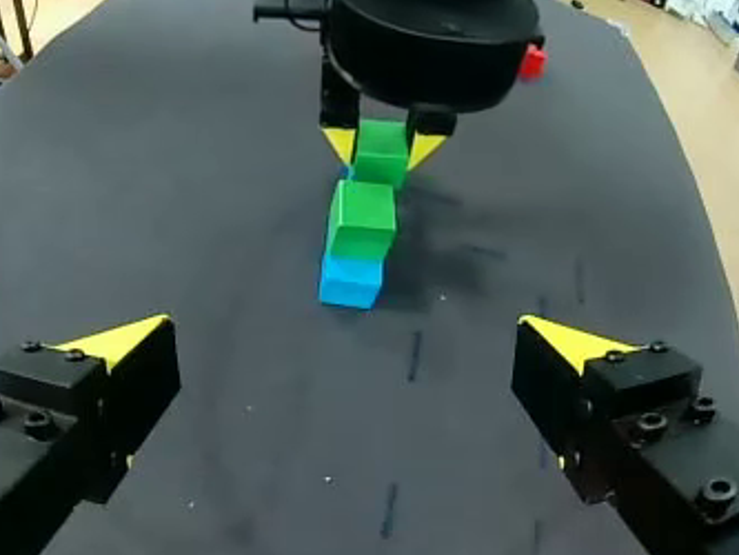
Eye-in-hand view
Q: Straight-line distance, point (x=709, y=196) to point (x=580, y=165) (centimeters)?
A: Around 185.1 cm.
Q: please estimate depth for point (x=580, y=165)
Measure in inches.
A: Roughly 15.2 in from the viewpoint.
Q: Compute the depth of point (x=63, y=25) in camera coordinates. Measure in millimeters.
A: That's 1425 mm.
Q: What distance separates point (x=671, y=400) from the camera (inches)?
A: Depth: 2.8 in.
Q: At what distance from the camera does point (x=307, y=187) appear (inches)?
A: Its depth is about 12.2 in.
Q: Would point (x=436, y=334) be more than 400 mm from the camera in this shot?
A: no
